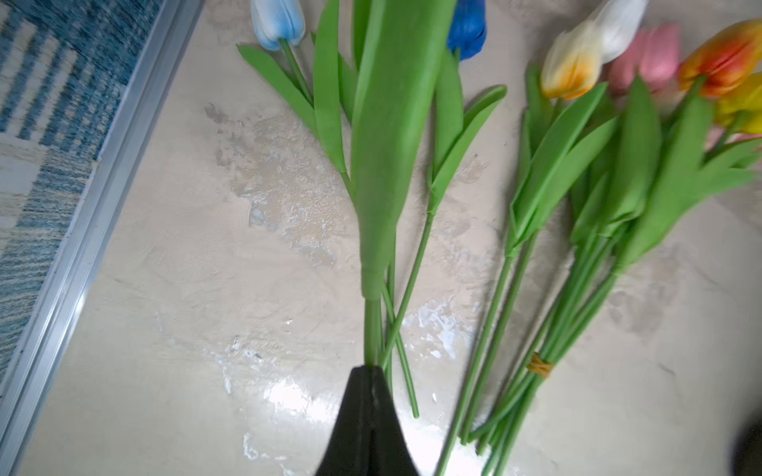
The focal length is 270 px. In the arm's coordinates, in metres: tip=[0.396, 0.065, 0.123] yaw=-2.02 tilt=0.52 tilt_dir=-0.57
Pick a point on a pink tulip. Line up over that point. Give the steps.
Pink tulip: pixel (649, 58)
Where the gripper would land: (353, 310)
Error right in the image ≈ 0.201 m
Error up in the image ≈ 0.165 m
Image right, in the arm's axes = (cos(yaw), sin(yaw)) = (cos(-2.02), sin(-2.02)) = (-0.434, -0.901)
Image up, in the arm's axes = (-sin(yaw), cos(yaw)) = (0.901, -0.434)
Move = error right × image right + error up × image up = 0.201 × (-0.434, -0.901) + 0.165 × (0.901, -0.434) = (0.061, -0.253) m
New position = tip + move = (0.396, 0.065) + (0.061, -0.253) = (0.457, -0.188) m
Length of the move = √(0.061² + (-0.253)²) = 0.260 m
Already lined up (within 0.02 m)? 0.260 ≥ 0.02, so no
